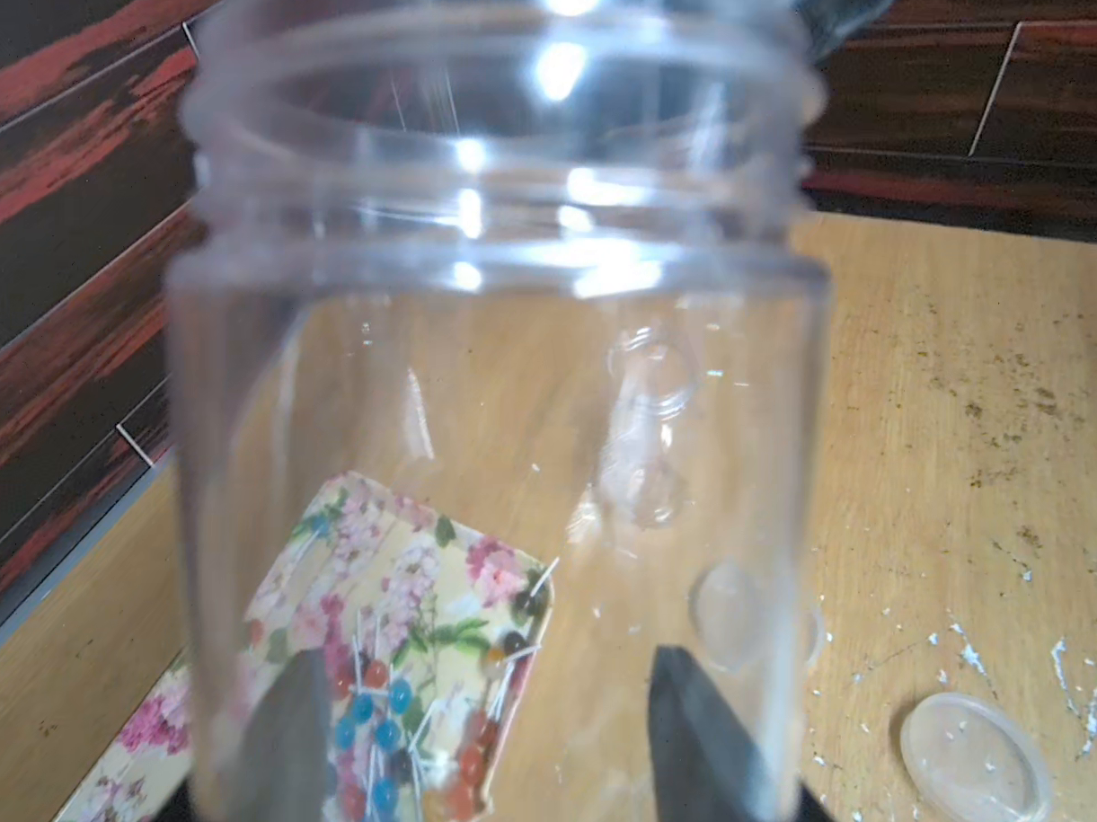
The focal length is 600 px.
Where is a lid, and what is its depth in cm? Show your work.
Location: (975, 765)
Endpoints: (941, 809), (1013, 723)
Span in the image = sqrt((1013 - 941)^2 + (809 - 723)^2) = 112 px
Real span: about 5.6 cm
Depth = focal length * real span / span in the image = 600 * 5.6 / 112 = 30.0 cm
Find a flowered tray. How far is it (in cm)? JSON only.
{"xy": [418, 605], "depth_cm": 6.5}
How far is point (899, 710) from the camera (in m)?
0.314
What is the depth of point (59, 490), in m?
0.469
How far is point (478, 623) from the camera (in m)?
0.067
